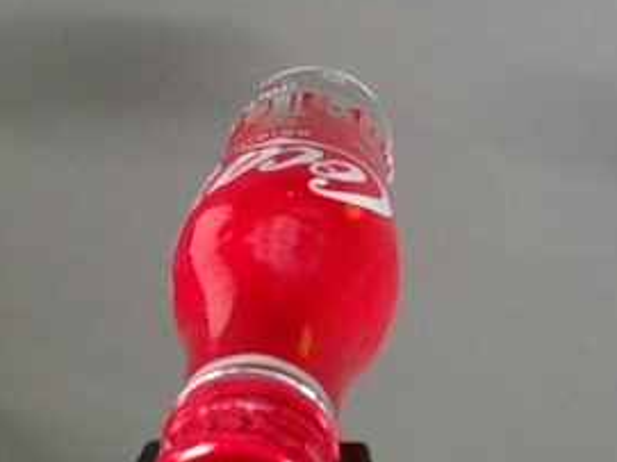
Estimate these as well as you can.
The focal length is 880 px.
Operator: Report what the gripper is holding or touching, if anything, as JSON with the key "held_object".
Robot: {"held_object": "red bottle"}
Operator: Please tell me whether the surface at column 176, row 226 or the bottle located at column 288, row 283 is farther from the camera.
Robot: The surface at column 176, row 226
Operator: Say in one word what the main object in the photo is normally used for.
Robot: Drinking
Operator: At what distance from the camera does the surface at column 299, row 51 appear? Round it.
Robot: 48 cm
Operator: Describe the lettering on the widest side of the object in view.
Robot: It has large, flowing white script lettering on a red background.
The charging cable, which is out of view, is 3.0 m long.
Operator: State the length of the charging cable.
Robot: The charging cable is 3.0 m long.
